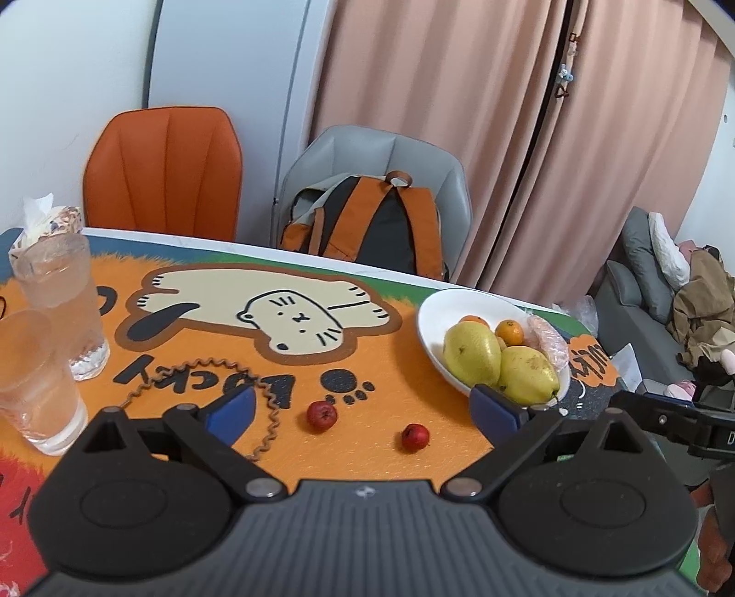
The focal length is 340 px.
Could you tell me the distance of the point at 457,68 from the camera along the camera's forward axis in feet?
3.80

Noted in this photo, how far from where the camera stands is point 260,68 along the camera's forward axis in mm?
790

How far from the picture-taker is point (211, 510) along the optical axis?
0.161 feet

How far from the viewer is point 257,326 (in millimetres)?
370

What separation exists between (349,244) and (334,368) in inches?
15.98

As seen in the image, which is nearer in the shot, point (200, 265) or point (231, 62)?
point (200, 265)

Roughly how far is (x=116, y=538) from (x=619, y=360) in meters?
1.95

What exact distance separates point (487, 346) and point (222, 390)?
0.26 meters

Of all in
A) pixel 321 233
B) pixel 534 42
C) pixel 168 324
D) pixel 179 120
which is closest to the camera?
pixel 168 324

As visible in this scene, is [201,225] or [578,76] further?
[578,76]

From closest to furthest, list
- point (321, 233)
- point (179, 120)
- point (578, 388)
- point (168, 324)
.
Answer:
point (168, 324) → point (578, 388) → point (321, 233) → point (179, 120)

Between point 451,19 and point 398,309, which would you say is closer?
point 398,309

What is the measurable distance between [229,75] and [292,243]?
23.65 inches

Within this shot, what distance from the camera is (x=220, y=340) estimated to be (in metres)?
0.34

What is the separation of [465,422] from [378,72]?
4.615ft

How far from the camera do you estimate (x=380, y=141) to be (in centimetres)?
83.0

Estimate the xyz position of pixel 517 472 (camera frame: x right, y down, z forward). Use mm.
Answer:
(35, 38, 66)

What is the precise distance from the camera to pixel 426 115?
51.00 inches

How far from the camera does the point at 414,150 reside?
82.5 centimetres

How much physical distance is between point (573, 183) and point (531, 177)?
0.26 m

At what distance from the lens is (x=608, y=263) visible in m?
1.72

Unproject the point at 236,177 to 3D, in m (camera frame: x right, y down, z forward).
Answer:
(-0.354, -0.360, 0.861)

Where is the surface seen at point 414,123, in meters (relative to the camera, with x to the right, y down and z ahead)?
(0.221, -0.796, 1.332)
